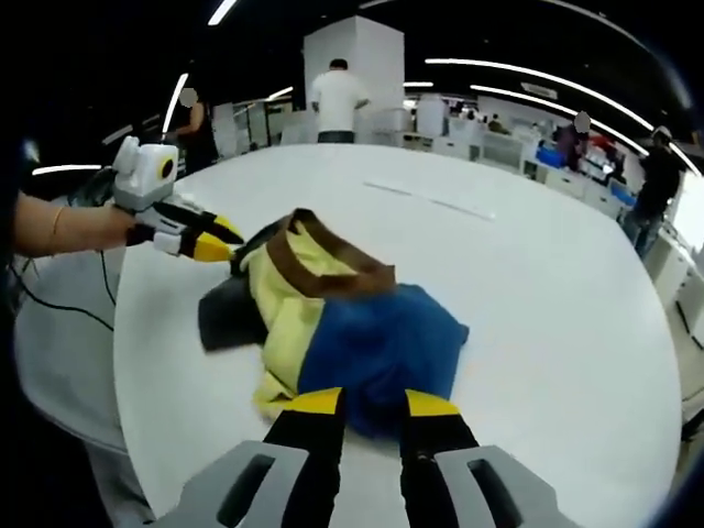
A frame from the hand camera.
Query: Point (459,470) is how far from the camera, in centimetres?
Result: 4.5 centimetres
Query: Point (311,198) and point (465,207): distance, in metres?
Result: 0.299 metres
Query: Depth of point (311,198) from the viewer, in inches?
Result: 17.2 inches
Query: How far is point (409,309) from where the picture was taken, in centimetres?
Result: 13.9 centimetres
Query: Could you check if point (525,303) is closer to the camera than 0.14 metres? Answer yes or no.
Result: no
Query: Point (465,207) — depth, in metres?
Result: 0.390 metres
